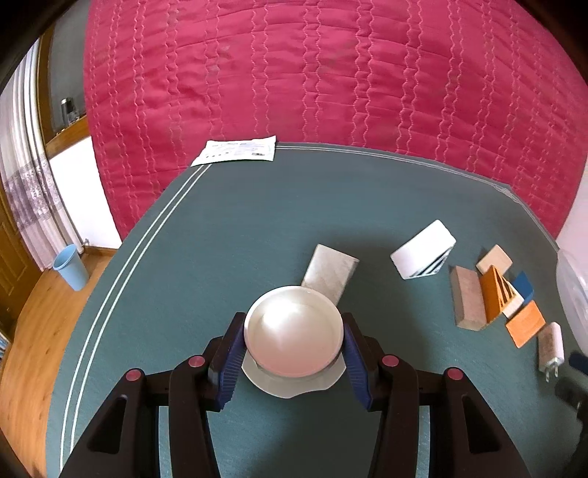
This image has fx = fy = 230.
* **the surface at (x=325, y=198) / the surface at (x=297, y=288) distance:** 184 mm
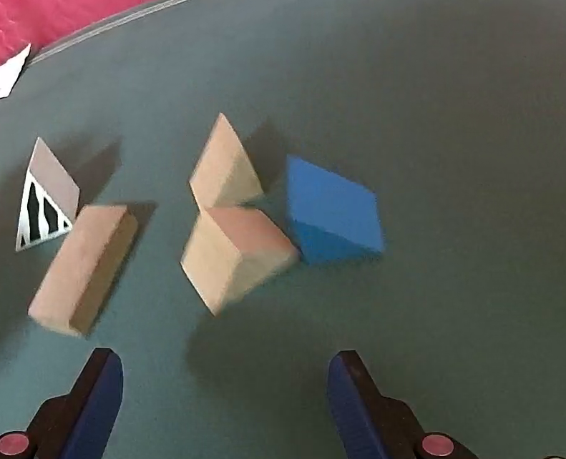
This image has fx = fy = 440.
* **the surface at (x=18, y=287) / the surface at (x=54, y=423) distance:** 147 mm
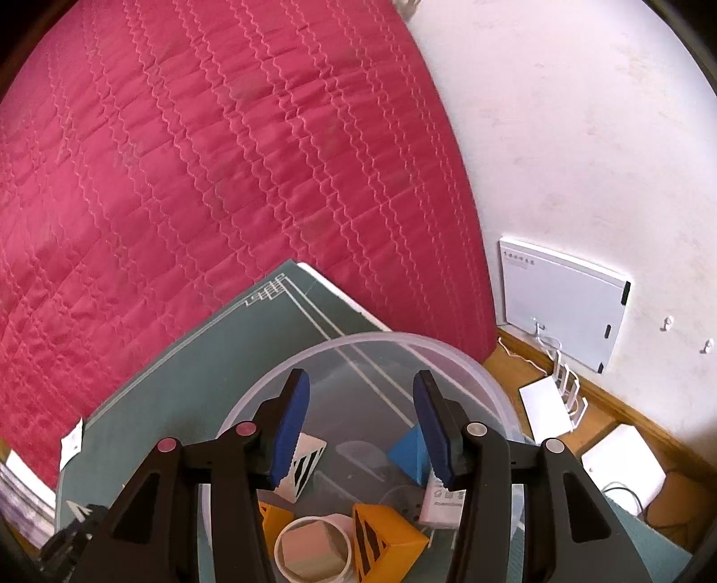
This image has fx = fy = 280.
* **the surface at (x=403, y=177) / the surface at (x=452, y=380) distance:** 496 mm
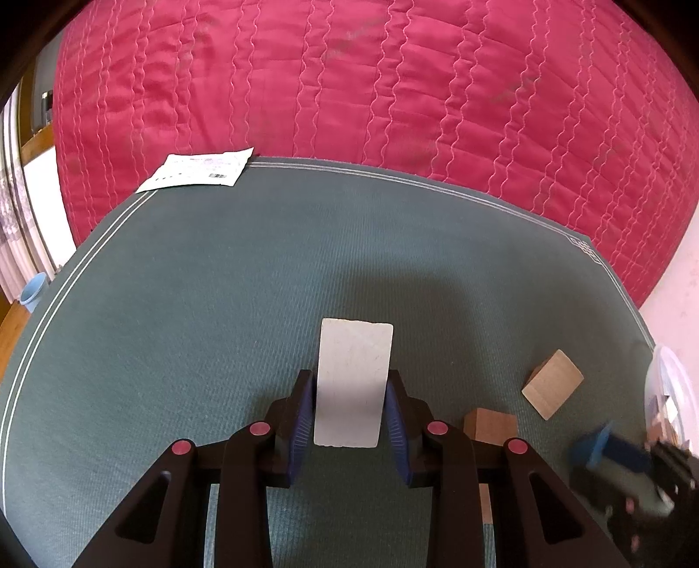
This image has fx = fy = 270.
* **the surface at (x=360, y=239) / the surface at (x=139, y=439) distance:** 213 mm
